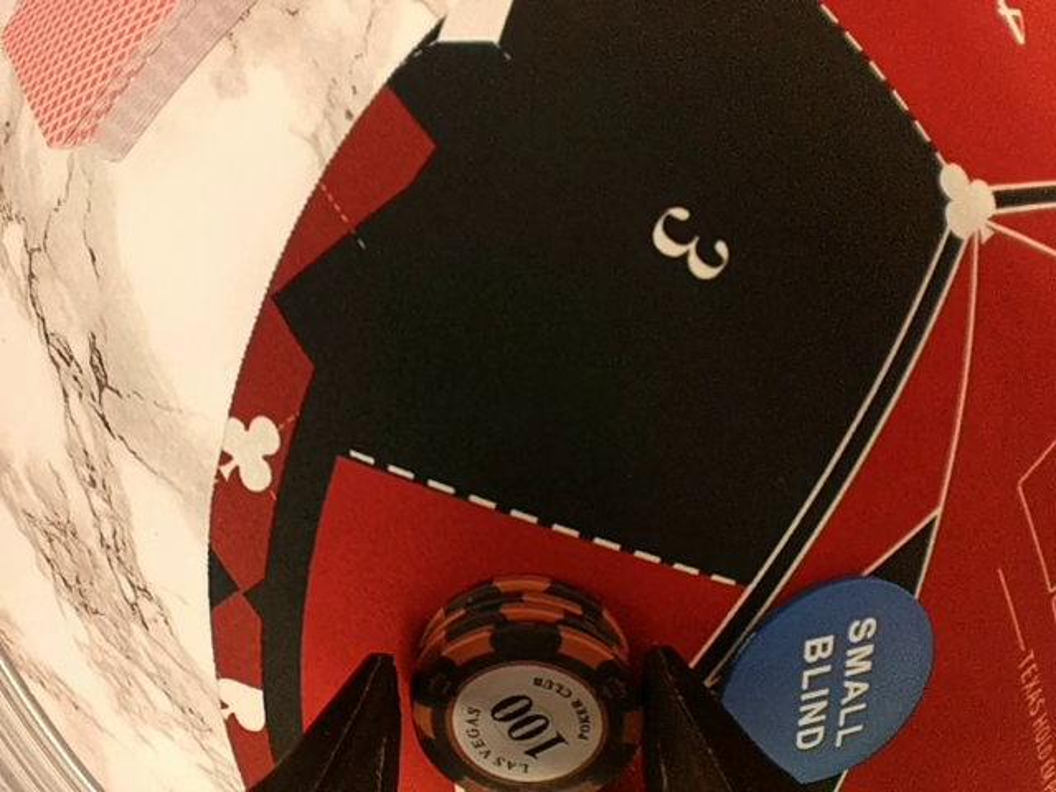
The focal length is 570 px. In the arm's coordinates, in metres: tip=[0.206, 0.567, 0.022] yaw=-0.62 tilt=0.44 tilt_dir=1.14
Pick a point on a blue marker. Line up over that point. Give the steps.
Blue marker: at (825, 677)
Going straight down, the gripper lands at: (520, 680)
Gap right in the picture: about 0.060 m
Gap up in the picture: about -0.004 m
Picture right, in the arm's axes = (cos(yaw), sin(yaw)) = (cos(-0.62), sin(-0.62)) = (0.814, -0.581)
Picture up, in the arm's axes = (-sin(yaw), cos(yaw)) = (0.581, 0.814)
Move = gap right * picture right + gap up * picture up = 0.060 * (0.814, -0.581) + (-0.004) * (0.581, 0.814) = (0.047, -0.038) m
New position = tip + move = (0.206, 0.567) + (0.047, -0.038) = (0.253, 0.529) m
Length of the move = sqrt(0.047^2 + (-0.038)^2) = 0.060 m
Lined up already (within 0.02 m)? 0.060 >= 0.02, so no
